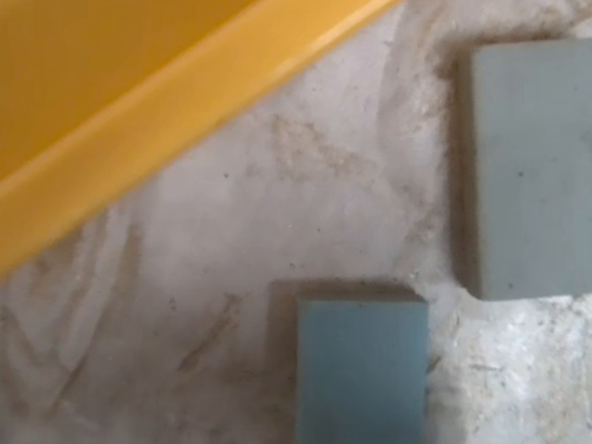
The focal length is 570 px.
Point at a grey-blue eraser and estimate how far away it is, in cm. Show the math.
Location: (361, 339)
Edges: (297, 417), (424, 419)
Apparent size = √((424 − 297)² + (419 − 417)²) = 127 px
Actual size ≈ 2.4 cm
Distance from the camera = focal length × actual size / apparent size = 570 × 2.4 / 127 = 10.8 cm
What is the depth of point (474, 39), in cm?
11.0
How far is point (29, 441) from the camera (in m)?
0.114
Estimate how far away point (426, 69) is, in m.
0.110
